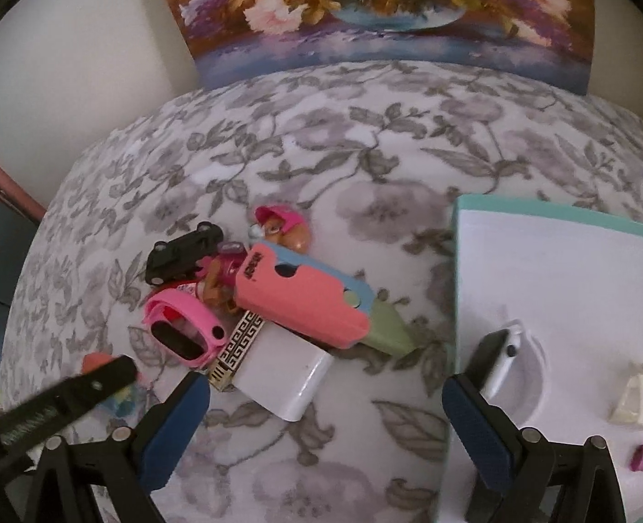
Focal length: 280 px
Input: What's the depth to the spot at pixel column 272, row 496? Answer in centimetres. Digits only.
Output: 12.4
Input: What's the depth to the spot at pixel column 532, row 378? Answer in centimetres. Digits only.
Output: 11.1
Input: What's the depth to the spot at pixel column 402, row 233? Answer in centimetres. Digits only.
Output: 18.2
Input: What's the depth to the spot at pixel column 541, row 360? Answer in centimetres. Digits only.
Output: 10.6
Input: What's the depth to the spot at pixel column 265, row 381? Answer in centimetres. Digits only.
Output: 13.4
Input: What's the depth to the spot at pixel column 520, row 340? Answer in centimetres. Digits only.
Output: 11.5
